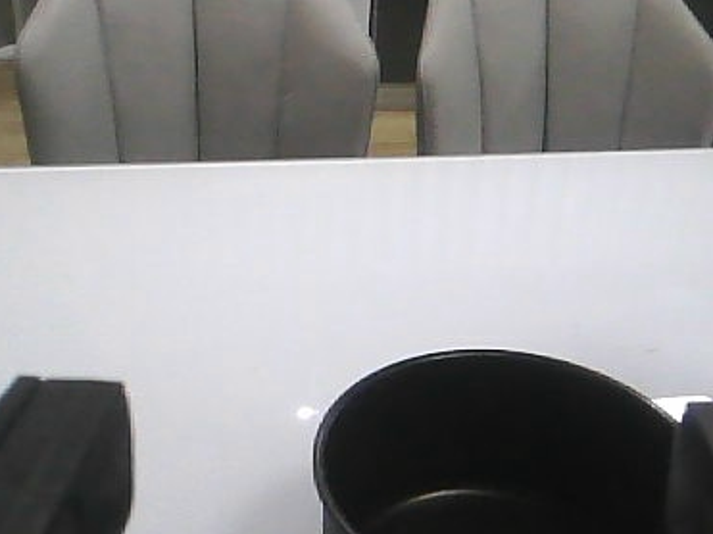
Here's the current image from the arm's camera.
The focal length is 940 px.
Seen from the camera, of the spot at (706, 252) and the spot at (214, 72) the further one is the spot at (214, 72).
The camera sees the spot at (688, 262) at a depth of 77.2 cm.
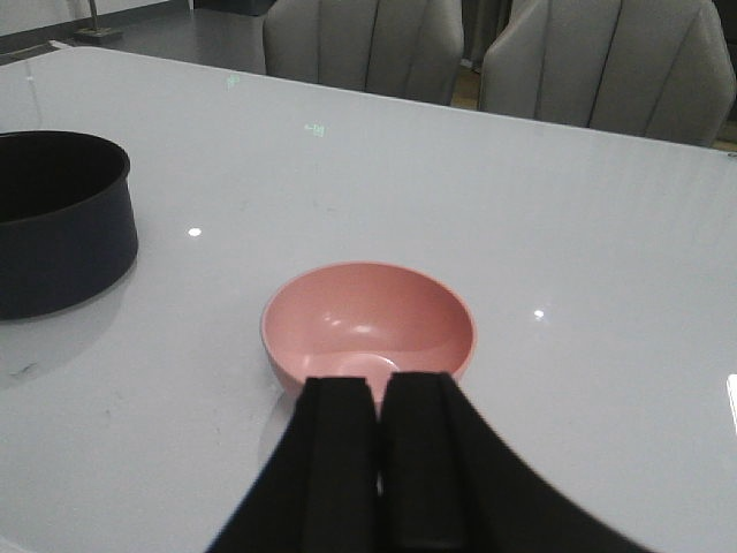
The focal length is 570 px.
Seen from the camera, of the spot at (644, 125) and the spot at (555, 342) the further one is the spot at (644, 125).
The camera sees the spot at (552, 364) at a depth of 41.3 cm.
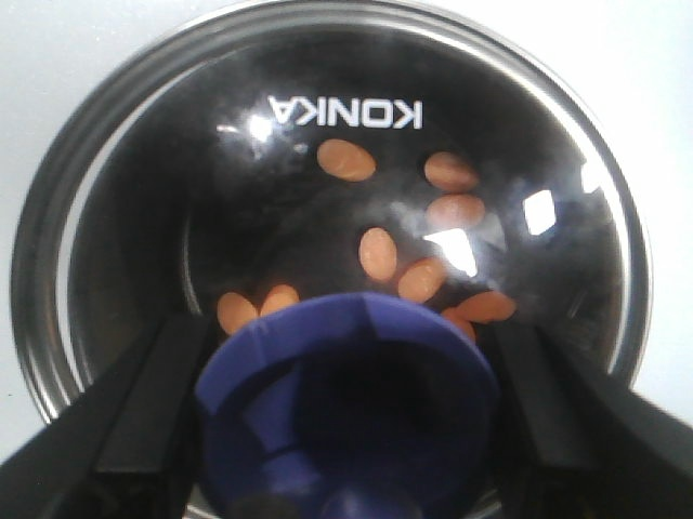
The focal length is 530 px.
Seen from the camera, of the spot at (11, 448) and the spot at (193, 497) the further one is the spot at (11, 448).
The camera sees the spot at (276, 478) at a depth of 9.4 cm.
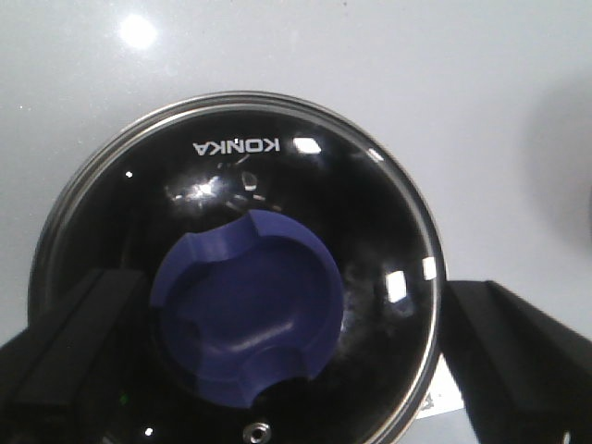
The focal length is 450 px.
Seen from the camera, of the spot at (55, 189) and the spot at (146, 381) the further one is the spot at (55, 189).
The camera sees the spot at (32, 350) at a depth of 7.8 cm.
